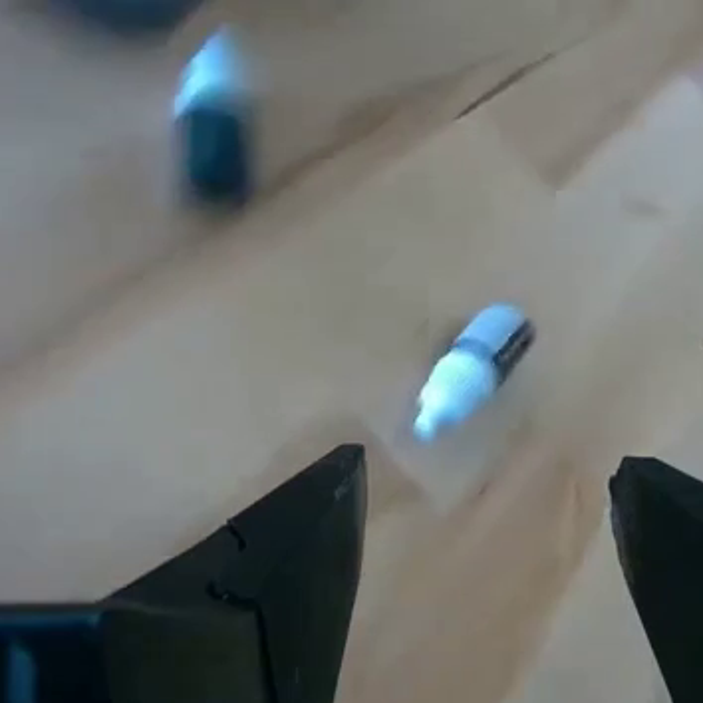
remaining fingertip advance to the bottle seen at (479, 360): 8 centimeters
